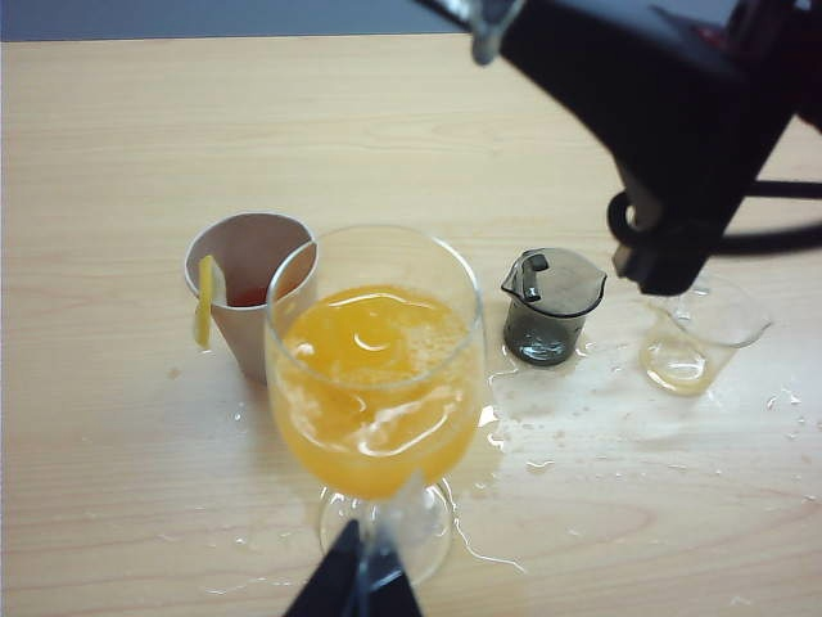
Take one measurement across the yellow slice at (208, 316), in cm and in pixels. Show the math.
True span ≈ 4.7 cm
Endpoints: (206, 349), (213, 259)
Span in pixels = √((213 - 206)² + (349 - 259)²) = 90 px
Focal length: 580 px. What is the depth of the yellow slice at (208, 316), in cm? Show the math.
Distance from the camera = focal length · true span / span in pixels = 580 · 4.7 / 90 = 30.3 cm
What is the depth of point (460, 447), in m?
0.202
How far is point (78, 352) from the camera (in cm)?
39.4
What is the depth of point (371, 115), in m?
0.577
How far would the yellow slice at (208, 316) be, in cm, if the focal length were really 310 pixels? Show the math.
Distance from the camera = focal length · true span / span in pixels = 310 · 4.7 / 90 = 16.2 cm
